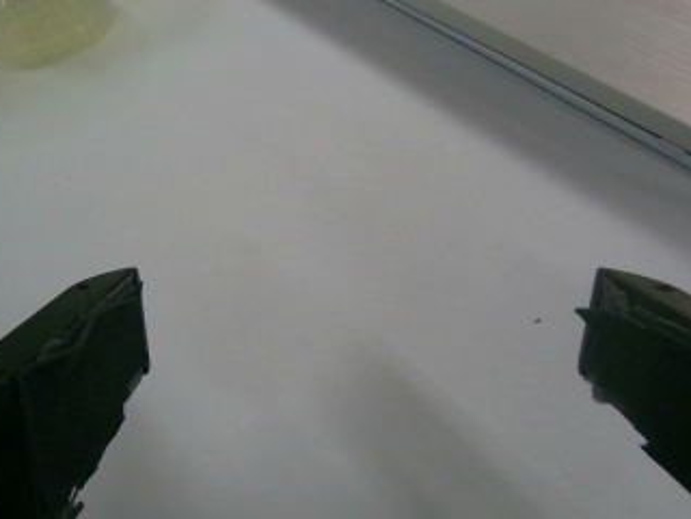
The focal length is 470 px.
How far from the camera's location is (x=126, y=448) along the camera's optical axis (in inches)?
5.50

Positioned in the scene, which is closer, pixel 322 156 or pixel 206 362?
pixel 206 362

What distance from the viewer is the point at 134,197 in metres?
0.19

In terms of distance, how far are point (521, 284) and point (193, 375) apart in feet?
0.38

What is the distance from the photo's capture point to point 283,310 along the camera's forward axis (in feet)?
0.53

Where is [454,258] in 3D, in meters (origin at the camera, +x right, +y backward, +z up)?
(0.039, -0.173, 0.000)

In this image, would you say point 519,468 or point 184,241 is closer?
point 519,468

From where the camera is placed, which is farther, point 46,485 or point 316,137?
point 316,137

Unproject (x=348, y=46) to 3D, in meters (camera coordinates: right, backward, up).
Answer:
(0.001, -0.234, 0.106)

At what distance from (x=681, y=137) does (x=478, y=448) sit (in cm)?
14.5

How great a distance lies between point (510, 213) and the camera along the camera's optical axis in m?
0.18

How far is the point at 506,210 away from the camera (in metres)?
0.18

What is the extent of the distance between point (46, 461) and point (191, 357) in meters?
0.10

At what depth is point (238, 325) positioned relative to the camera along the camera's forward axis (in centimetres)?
16.0

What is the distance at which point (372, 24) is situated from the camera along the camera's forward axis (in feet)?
0.80

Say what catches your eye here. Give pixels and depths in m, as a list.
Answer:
- green tub [26,22]: 0.246 m

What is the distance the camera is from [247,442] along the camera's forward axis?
14.1cm

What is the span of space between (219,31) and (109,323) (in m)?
0.21
